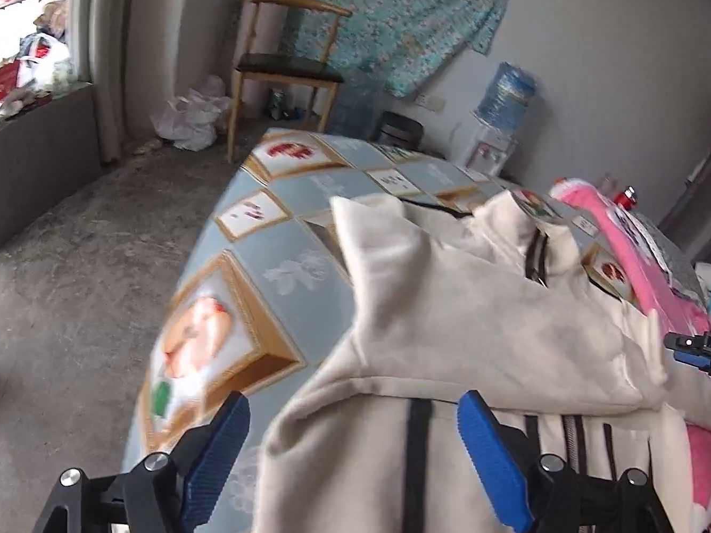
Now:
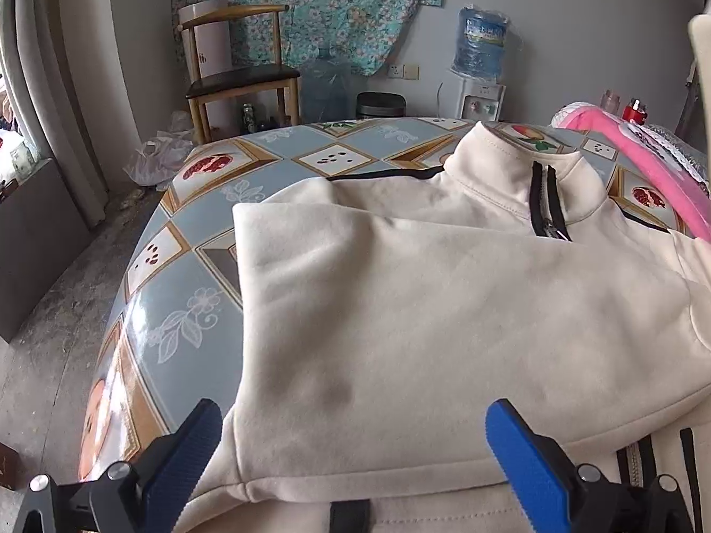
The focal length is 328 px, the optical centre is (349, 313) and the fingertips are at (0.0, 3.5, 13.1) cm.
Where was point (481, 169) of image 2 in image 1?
[500, 224]
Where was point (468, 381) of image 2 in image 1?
[482, 350]
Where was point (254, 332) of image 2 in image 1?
[367, 288]
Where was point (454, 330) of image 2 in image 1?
[475, 319]
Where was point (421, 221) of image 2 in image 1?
[458, 248]
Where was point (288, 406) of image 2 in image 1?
[388, 336]
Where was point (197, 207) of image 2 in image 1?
[290, 184]
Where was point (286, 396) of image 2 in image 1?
[387, 330]
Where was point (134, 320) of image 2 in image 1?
[246, 257]
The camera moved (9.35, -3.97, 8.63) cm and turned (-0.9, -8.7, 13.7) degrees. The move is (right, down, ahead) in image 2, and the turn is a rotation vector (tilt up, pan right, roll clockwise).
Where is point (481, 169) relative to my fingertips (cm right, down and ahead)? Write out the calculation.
Match in image 1: (500, 224)
Lens distortion: large, but it mostly cancels out here
Corrected for the turn = (500, 224) rotated by (0.9, 8.7, -13.7) degrees = (537, 168)
Parallax in x = 537 − 481 = 56 px
Pixels from centre = 537 − 349 = 188 px
Depth = (focal length × move right − pixels from centre × move ahead) / parallax = (328 × 9.35 − 188 × 8.63) / 56 = (3066.8 − 1622.44) / 56 = 1444.36 / 56 = 25.8 cm
Right of the camera ≈ 12.0 cm
Down from the camera ≈ -12.9 cm
From the fingertips = (right, down, depth) − fingertips = (12.0, -12.9, 25.8) − (0.0, 3.5, 13.1) = (12.0, -16.4, 12.7) cm
If I closed now, would that point be between the fingertips? no
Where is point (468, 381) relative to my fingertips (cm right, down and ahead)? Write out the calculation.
Match in image 1: (482, 350)
Lens distortion: too large to triangulate
Depth ≈ 15.3 cm
Right of the camera ≈ 5.9 cm
Down from the camera ≈ 3.3 cm
From the fingertips = (right, down, depth) − fingertips = (5.9, 3.3, 15.3) − (0.0, 3.5, 13.1) = (5.9, -0.2, 2.2) cm
If I closed now, would that point be between the fingertips? no
